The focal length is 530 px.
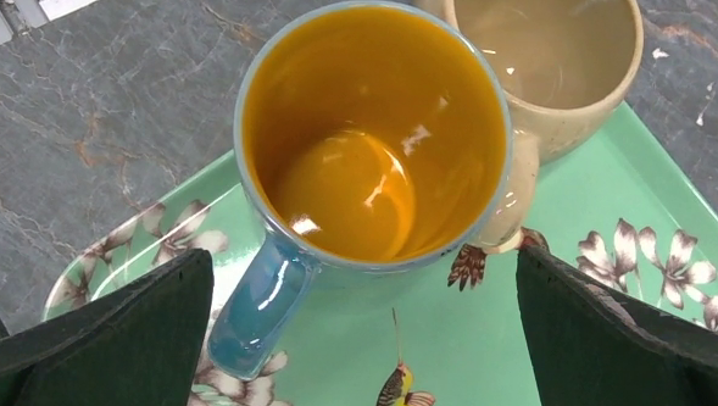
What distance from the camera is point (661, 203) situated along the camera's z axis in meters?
0.29

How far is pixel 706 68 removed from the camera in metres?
0.32

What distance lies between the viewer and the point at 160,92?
0.878 feet

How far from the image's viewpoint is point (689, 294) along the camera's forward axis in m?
0.29

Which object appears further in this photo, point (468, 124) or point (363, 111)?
point (363, 111)

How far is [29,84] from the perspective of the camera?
0.847 ft

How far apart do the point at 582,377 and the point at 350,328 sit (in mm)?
161

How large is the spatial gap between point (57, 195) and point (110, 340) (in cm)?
19.0

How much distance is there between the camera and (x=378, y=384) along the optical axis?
9.94 inches

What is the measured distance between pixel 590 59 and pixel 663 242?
12.2cm

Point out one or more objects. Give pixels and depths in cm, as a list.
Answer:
- tan cup (550, 18): 25.8 cm

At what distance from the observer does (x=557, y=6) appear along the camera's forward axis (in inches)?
9.81

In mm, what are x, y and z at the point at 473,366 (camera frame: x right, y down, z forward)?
(57, 81, 261)

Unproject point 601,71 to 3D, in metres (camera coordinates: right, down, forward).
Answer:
(0.105, -0.057, 0.224)

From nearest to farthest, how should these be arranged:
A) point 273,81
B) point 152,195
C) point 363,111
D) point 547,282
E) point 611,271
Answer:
1. point 547,282
2. point 273,81
3. point 363,111
4. point 152,195
5. point 611,271

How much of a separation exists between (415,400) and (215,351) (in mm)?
126

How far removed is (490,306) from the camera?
10.55 inches

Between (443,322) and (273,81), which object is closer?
(273,81)
